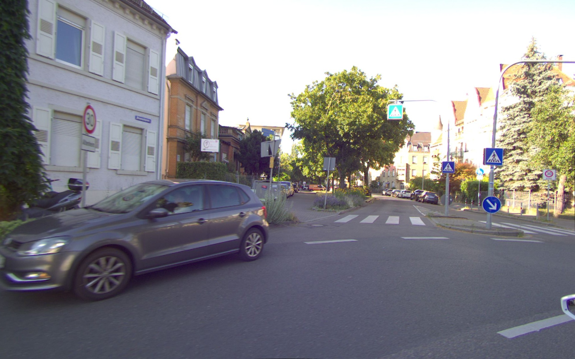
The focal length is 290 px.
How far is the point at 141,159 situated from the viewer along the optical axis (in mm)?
13535

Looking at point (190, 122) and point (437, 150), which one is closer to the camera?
point (190, 122)

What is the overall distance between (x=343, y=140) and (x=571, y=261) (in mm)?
19217

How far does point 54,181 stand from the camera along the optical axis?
34.4ft

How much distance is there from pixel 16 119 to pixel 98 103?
677cm

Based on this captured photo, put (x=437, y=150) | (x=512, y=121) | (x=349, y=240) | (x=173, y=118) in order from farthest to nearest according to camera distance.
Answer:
(x=437, y=150) → (x=512, y=121) → (x=173, y=118) → (x=349, y=240)

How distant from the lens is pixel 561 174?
59.4 feet

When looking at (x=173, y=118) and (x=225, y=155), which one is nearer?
(x=173, y=118)

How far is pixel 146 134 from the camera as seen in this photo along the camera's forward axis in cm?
1366

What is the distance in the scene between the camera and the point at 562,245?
8.57 meters

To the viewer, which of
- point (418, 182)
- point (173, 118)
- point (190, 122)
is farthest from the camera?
point (418, 182)

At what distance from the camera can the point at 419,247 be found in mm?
7328

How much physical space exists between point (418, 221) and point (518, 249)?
18.0 ft

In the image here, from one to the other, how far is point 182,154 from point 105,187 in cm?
867

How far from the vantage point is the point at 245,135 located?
133 ft

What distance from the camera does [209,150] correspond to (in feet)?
61.6

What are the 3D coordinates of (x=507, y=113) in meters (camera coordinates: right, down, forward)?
(19.09, -5.74, 25.86)

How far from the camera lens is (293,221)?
11.0 m

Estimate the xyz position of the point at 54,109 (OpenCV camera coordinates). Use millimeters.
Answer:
(-8280, -2431, 10399)

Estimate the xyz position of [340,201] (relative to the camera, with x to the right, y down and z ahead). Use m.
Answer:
(3.16, 1.20, 18.52)

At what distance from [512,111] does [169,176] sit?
2895 cm

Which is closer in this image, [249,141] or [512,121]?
[512,121]

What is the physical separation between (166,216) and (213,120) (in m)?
24.3
